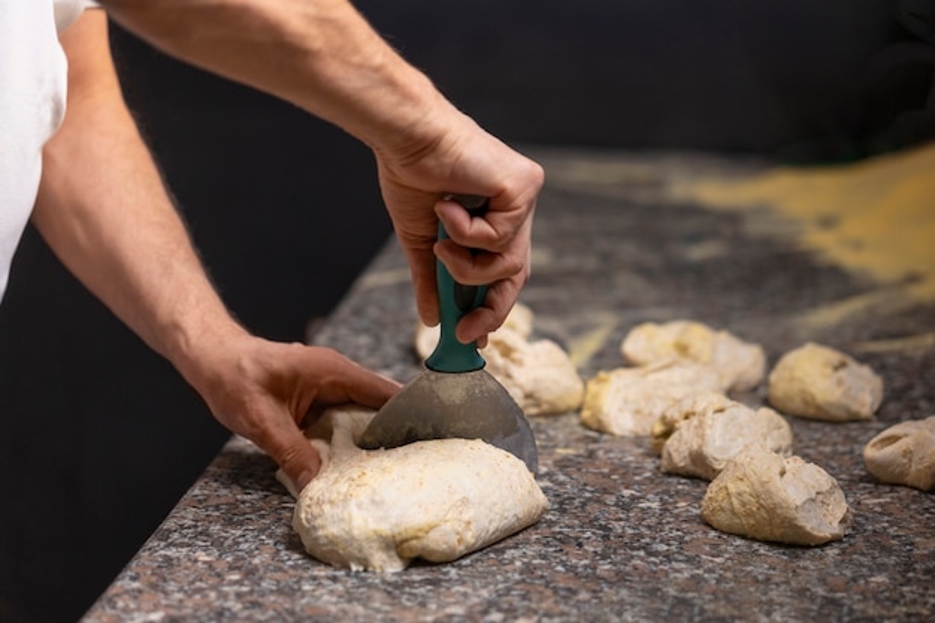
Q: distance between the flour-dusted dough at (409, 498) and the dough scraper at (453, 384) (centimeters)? 12.6 centimeters
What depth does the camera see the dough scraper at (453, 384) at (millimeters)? 1310 millimeters
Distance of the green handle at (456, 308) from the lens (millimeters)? 1280 millimeters
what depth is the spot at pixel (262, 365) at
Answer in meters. 1.350 meters
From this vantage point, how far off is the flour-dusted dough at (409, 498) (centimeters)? 120.8 centimeters
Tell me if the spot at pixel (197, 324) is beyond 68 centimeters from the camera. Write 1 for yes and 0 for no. 1
